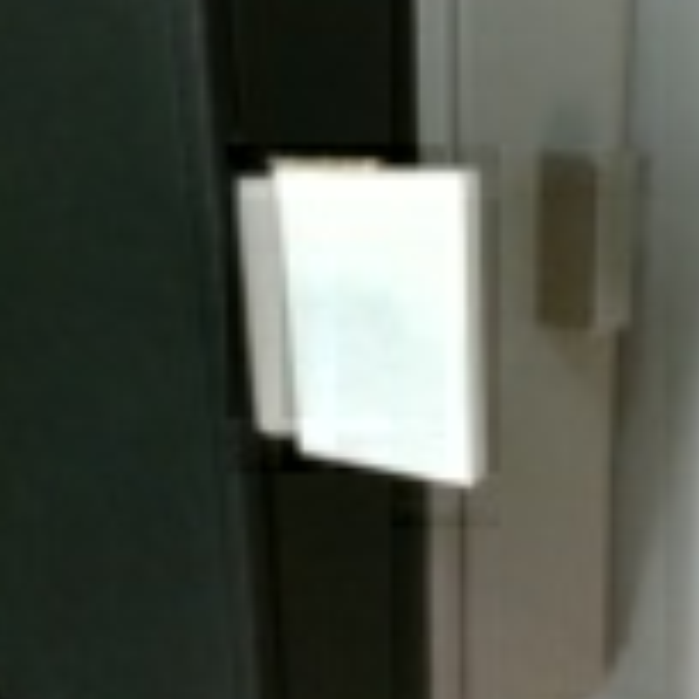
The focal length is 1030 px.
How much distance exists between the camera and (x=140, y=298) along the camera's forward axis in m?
0.18

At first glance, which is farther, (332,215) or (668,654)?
(668,654)

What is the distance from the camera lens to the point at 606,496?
0.25 m

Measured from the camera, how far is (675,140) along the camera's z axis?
0.22 metres

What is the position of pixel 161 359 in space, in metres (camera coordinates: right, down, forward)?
(-0.032, 0.002, 0.178)

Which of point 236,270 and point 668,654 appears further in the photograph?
point 668,654

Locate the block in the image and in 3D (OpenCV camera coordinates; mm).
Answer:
(380, 325), at (4, -3, 147)

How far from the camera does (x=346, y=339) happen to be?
0.15 meters

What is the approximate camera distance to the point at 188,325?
17.1 cm

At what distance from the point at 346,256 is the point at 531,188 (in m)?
0.07

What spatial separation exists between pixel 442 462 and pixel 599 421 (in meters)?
0.10

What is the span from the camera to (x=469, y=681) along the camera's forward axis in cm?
22.4

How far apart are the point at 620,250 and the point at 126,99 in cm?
9.8

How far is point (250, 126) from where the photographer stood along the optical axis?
0.16m

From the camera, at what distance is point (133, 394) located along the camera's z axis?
187 millimetres

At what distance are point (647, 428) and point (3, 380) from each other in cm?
14.6

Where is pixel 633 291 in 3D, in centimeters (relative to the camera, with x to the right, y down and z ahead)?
(6.6, -1.4, 24.0)

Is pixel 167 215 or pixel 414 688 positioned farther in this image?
pixel 414 688
